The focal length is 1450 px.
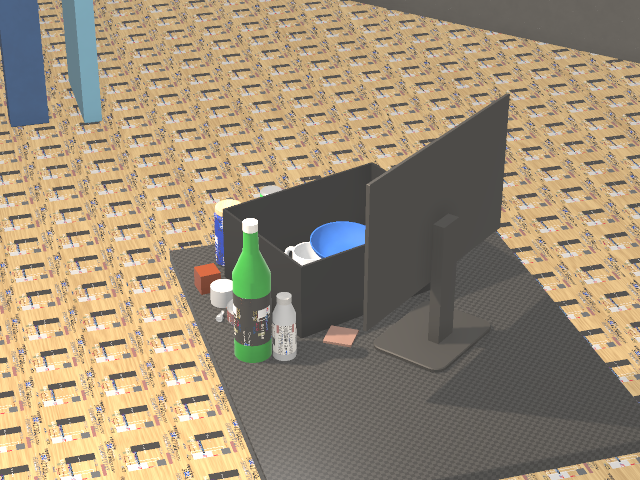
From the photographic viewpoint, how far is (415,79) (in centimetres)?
609.4

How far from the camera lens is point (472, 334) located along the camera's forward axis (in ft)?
9.740

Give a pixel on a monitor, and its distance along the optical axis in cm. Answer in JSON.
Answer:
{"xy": [431, 237], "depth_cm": 283.0}

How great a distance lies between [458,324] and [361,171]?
478mm

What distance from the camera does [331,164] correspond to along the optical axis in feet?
17.691

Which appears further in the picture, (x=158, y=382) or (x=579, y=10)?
(x=579, y=10)

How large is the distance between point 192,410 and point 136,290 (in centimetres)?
68.1

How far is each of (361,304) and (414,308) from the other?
0.115 metres

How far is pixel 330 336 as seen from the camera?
116.89 inches

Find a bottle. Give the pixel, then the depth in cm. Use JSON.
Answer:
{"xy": [284, 328], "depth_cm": 286.2}

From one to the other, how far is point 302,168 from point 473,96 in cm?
96.2

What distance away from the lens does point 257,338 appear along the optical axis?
286.7 cm

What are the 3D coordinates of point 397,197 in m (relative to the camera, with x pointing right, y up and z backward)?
(0.143, 0.078, -2.669)

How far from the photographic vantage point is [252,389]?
2.814 meters

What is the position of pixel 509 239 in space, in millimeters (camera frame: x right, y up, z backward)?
(642, 2, -4901)

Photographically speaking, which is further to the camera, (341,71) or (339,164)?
(341,71)

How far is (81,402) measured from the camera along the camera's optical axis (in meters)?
4.078

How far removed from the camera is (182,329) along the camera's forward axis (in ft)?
14.461

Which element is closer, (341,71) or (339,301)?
(339,301)
